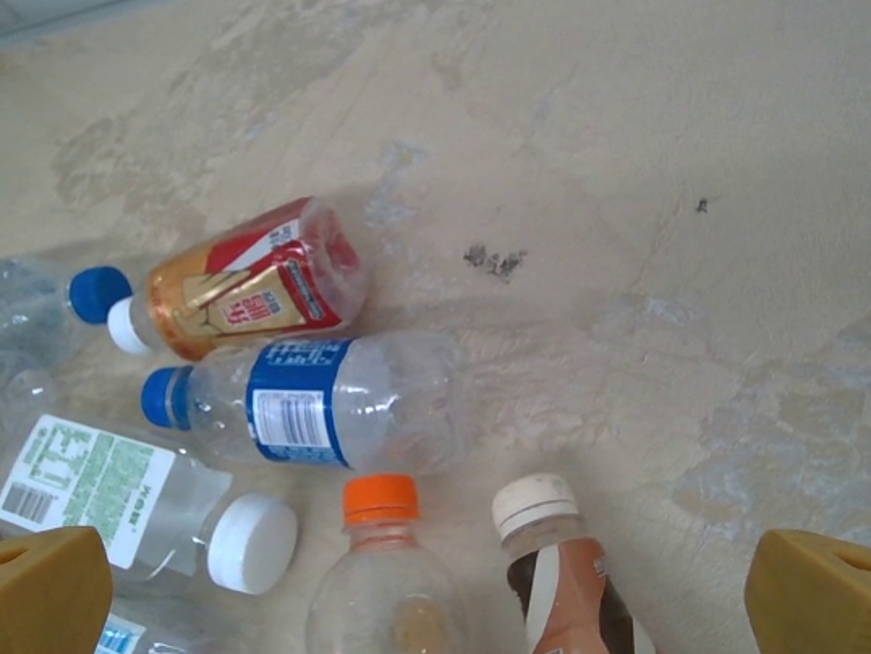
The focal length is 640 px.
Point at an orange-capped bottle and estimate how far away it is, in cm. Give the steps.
Position in the image: (394, 624)
Opposite edges: (309, 609), (457, 594)
Size in the image = √((457 - 309)² + (609 - 594)²) = 149 px
True size ≈ 5.5 cm
Depth = focal length × true size / size in the image = 640 × 5.5 / 149 = 23.6 cm
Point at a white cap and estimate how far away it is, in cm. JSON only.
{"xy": [535, 502], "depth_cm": 23.6}
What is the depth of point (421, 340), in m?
0.26
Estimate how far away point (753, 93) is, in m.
0.31
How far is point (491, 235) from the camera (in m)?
0.33
